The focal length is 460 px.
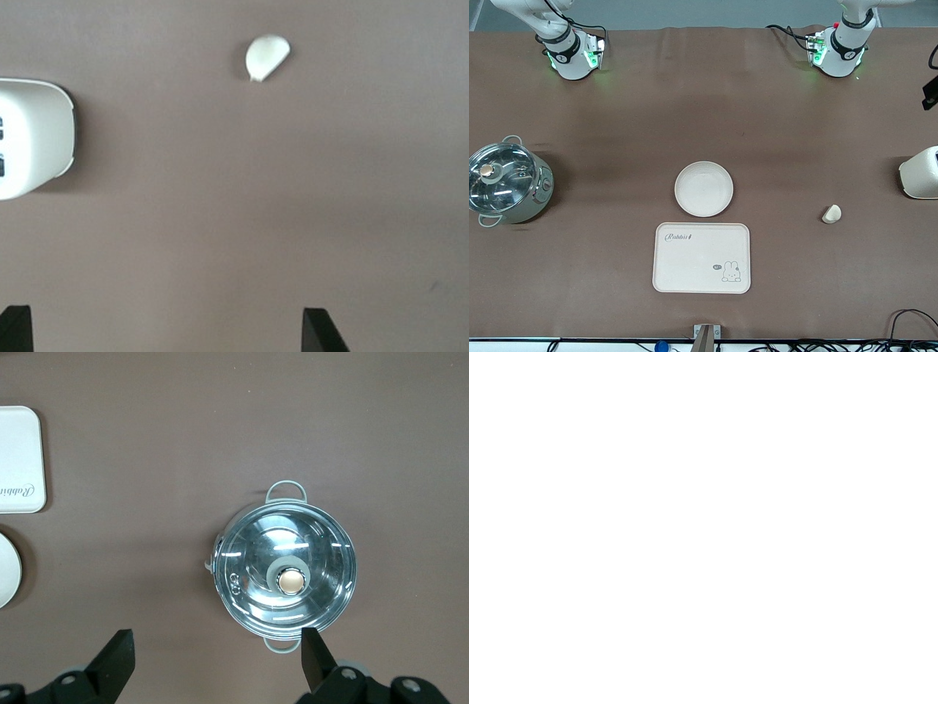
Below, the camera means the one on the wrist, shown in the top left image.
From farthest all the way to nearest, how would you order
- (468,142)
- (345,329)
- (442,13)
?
(345,329) > (468,142) > (442,13)

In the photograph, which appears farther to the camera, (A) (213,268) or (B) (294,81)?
(A) (213,268)

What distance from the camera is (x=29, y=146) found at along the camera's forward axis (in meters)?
0.484

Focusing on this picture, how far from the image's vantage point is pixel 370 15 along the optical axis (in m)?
0.615

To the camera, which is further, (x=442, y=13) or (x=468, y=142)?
(x=468, y=142)

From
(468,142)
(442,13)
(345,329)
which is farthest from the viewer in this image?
(345,329)

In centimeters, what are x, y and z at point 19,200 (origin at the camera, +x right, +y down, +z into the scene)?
(-31.9, 3.7, 65.6)

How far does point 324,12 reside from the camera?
61.2 cm

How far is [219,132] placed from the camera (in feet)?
2.107

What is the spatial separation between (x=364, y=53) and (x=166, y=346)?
0.519 metres

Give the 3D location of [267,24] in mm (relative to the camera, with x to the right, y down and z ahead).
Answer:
(43, -203, 613)

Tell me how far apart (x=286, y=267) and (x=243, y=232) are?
82 mm

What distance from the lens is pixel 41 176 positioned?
53.5 centimetres

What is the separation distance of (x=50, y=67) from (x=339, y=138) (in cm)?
41.4

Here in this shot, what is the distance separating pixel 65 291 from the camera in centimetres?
69.0

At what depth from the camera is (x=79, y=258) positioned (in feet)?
2.225

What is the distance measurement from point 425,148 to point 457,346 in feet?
1.017

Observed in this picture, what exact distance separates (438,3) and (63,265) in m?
0.642

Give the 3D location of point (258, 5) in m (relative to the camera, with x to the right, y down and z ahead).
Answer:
(0.032, -0.227, 0.607)

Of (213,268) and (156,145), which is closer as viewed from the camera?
(156,145)

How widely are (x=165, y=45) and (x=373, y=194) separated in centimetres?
35.9

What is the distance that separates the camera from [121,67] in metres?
0.618

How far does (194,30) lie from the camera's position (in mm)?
611
